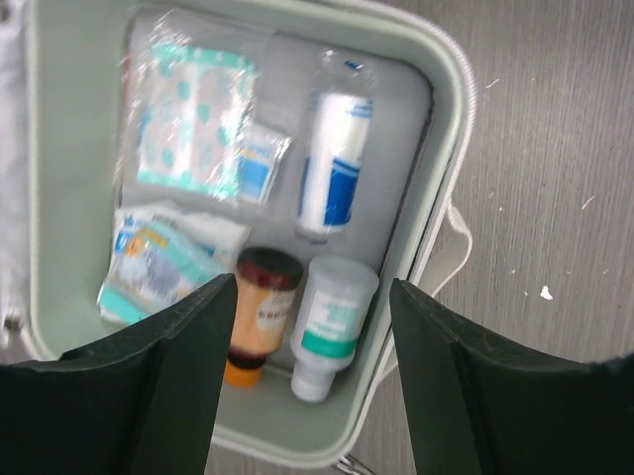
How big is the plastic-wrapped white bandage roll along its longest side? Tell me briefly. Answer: The real-world length of the plastic-wrapped white bandage roll comes to approximately 87 mm.
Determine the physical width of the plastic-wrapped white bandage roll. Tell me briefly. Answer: Measured across, the plastic-wrapped white bandage roll comes to 32 mm.
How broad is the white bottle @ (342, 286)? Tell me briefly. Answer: The physical width of the white bottle @ (342, 286) comes out to 40 mm.
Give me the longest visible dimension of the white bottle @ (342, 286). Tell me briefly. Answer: Judging from the image, the white bottle @ (342, 286) is about 105 mm long.
